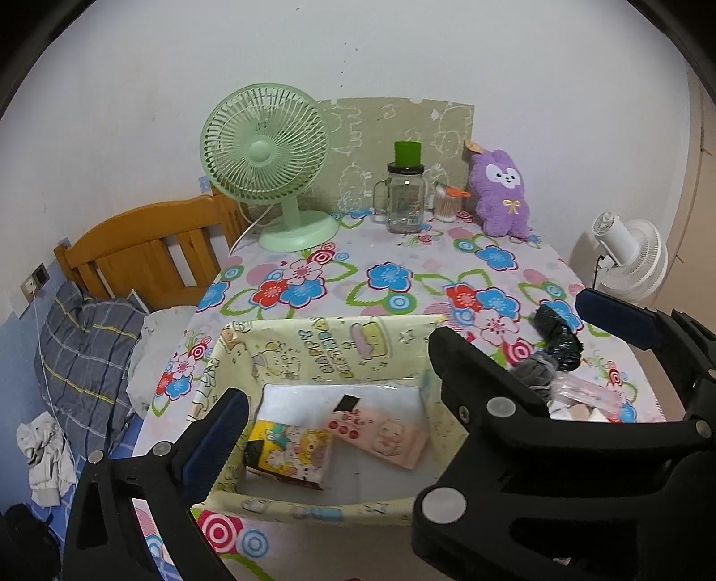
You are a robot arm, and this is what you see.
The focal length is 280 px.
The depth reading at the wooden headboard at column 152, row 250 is 65 centimeters.
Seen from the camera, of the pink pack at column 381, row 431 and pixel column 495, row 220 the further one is pixel column 495, row 220.
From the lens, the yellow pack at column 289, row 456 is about 20 centimeters away.
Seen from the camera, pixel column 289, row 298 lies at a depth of 41 centimeters.
